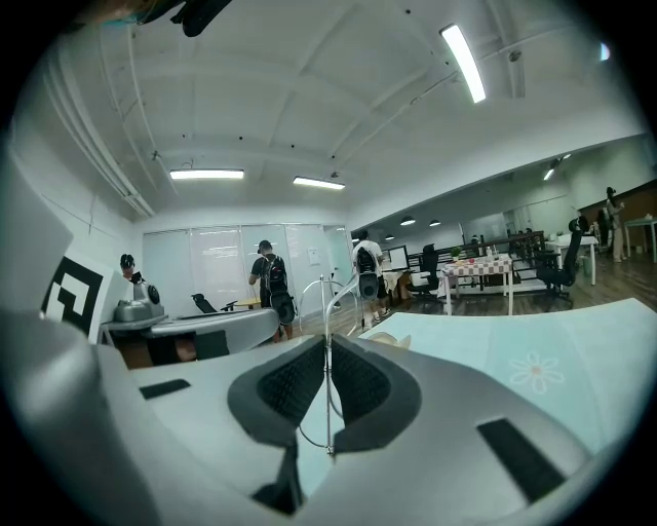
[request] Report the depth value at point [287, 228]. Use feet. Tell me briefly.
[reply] 12.4 feet.
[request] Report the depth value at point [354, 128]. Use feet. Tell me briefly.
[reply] 8.2 feet.
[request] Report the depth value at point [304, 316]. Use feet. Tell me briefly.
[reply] 11.7 feet.
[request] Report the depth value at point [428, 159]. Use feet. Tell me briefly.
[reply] 8.5 feet.
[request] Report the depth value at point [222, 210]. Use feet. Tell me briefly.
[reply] 9.7 feet.
